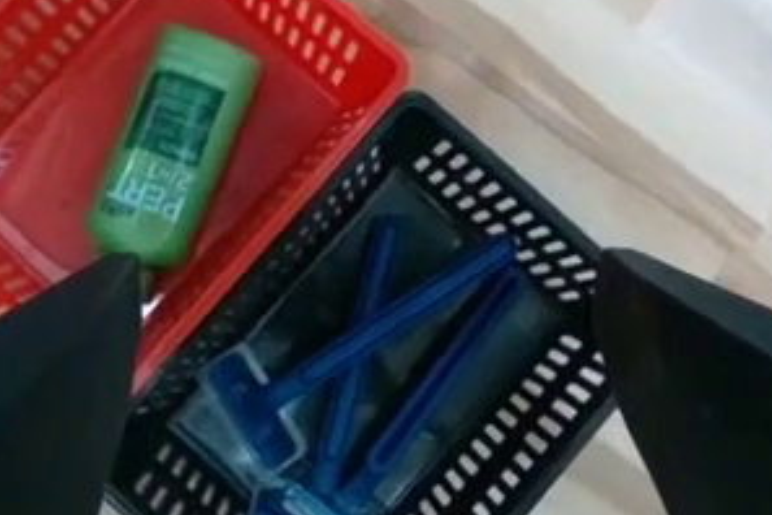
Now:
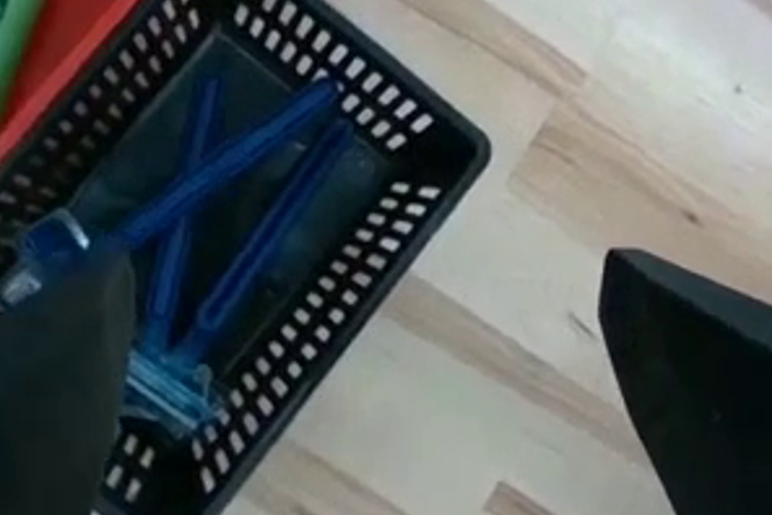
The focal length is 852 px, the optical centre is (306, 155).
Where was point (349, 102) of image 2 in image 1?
[524, 255]
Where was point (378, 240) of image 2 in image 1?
[551, 398]
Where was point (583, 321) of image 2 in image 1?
hidden
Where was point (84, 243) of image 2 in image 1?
[263, 380]
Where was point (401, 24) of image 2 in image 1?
[572, 171]
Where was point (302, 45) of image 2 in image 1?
[484, 202]
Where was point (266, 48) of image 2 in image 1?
[443, 195]
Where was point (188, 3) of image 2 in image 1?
[375, 158]
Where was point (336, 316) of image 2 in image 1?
[511, 473]
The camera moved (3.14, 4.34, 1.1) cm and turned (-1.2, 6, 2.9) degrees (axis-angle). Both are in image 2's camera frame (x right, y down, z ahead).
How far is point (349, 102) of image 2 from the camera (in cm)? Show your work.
In image 1: (524, 255)
Lens distortion: small
With the camera's turn undone = (524, 255) rotated by (1.2, -6, -2.9) degrees = (435, 226)
Disparity in y = 226 - 102 = 124 px
Pixels from centre = 226 - 155 = 71 px
Depth = (focal length · move down - pixels from centre · move ahead) / disparity = (852 · 4.34 - 71 · 1.1) / 124 = (3697.68 - 78.1) / 124 = 3619.58 / 124 = 29.2 cm
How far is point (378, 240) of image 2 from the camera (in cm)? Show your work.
In image 1: (551, 398)
Lens distortion: small
With the camera's turn undone = (551, 398) rotated by (1.2, -6, -2.9) degrees = (467, 363)
Disparity in y = 363 - 240 = 123 px
Pixels from centre = 363 - 155 = 208 px
Depth = (focal length · move down - pixels from centre · move ahead) / disparity = (852 · 4.34 - 208 · 1.1) / 123 = (3697.68 - 228.8) / 123 = 3468.88 / 123 = 28.2 cm
